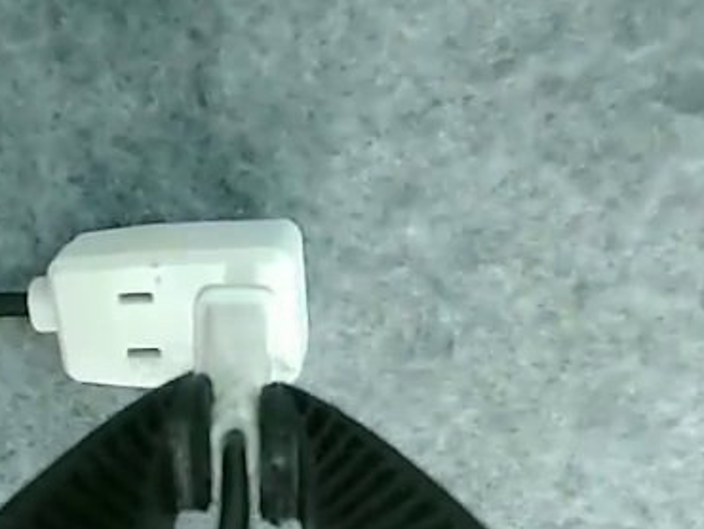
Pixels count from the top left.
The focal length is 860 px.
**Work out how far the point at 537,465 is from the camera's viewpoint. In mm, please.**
It's 203 mm away.

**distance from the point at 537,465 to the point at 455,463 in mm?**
~19 mm

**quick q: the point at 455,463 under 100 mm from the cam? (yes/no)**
No.

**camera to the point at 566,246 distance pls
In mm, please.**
Depth: 181 mm.

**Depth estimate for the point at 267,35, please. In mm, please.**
Its depth is about 160 mm.

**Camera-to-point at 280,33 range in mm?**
About 160 mm from the camera.

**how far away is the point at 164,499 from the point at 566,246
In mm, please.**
Around 106 mm.

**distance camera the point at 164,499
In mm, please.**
Roughly 105 mm.

